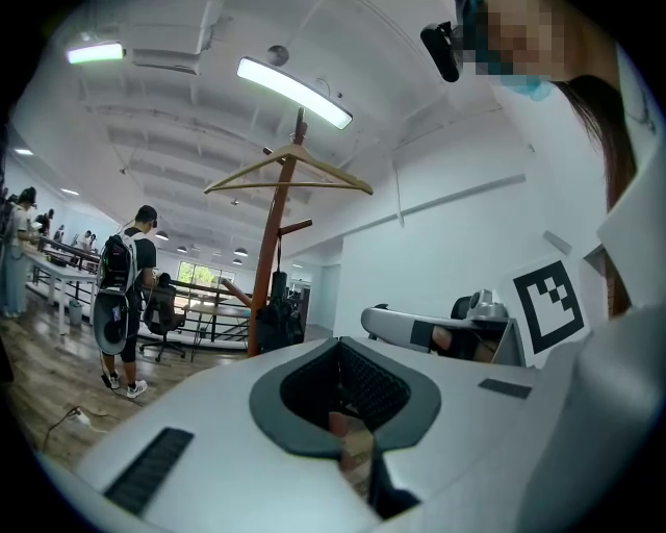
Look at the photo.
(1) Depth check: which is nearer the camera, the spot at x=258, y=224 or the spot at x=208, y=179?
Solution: spot at x=208, y=179
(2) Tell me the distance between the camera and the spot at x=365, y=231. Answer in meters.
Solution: 2.12
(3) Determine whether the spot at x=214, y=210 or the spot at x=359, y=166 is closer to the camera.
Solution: spot at x=359, y=166
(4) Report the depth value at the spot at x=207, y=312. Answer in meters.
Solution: 1.80
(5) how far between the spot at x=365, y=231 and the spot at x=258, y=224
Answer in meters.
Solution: 3.90
